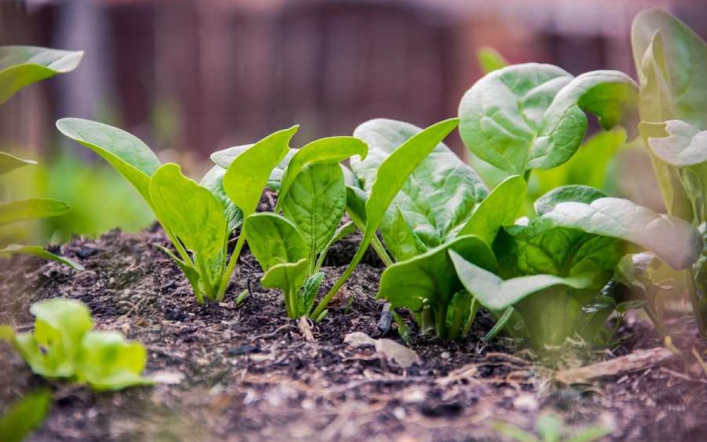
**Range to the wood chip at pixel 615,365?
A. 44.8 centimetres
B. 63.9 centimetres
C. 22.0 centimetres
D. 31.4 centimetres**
A

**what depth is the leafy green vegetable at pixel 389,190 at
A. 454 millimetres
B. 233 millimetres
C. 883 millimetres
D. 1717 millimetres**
A

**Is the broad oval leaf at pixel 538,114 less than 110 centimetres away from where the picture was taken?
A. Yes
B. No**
A

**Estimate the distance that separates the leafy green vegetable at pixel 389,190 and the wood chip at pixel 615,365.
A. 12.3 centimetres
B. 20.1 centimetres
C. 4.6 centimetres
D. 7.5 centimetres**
A

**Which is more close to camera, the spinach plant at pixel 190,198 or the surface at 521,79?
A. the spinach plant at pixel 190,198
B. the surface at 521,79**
A

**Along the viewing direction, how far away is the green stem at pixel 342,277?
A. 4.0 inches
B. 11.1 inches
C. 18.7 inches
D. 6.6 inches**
C

